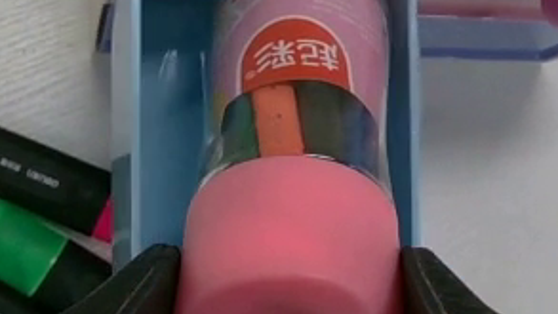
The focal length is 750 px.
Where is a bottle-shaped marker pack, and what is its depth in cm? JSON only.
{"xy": [288, 301], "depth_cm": 12.3}
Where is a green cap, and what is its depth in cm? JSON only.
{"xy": [12, 246], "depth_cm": 28.6}
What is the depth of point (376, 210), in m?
0.138
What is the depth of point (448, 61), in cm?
37.4
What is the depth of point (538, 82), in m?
0.392
